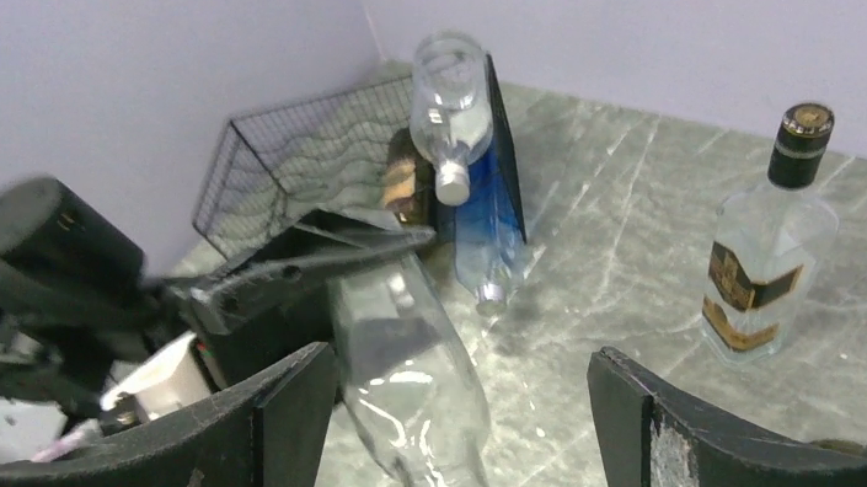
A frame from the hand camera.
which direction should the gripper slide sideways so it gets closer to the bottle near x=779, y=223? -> right
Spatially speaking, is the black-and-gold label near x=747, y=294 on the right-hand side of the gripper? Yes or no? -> yes
